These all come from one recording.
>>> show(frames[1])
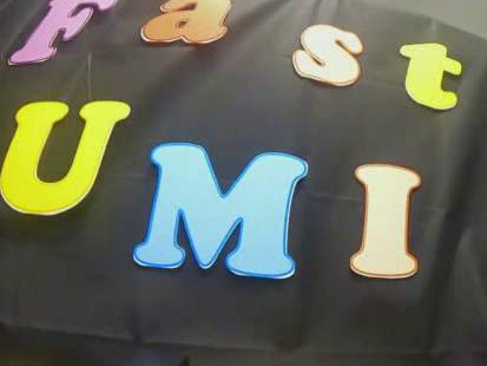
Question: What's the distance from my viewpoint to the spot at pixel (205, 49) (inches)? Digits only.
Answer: 37.1

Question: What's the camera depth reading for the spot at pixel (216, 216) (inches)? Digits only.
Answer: 31.6

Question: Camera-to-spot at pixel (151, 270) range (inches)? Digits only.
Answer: 30.1

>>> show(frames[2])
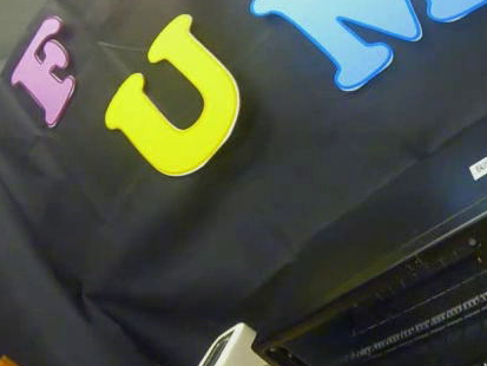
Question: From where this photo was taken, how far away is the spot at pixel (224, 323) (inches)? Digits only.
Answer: 33.0

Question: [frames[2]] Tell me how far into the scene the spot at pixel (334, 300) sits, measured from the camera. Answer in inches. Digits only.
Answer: 11.1

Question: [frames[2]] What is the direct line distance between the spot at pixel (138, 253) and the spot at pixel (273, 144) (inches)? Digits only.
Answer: 17.6

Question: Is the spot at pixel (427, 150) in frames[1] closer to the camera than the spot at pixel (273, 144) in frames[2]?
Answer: nope

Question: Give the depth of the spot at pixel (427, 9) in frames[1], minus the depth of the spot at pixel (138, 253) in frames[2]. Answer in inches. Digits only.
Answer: 7.6

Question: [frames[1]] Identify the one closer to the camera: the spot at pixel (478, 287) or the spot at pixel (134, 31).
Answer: spot at pixel (478, 287)

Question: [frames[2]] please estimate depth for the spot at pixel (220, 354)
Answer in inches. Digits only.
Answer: 20.1

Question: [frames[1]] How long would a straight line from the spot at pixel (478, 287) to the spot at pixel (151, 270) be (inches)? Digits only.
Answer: 29.3

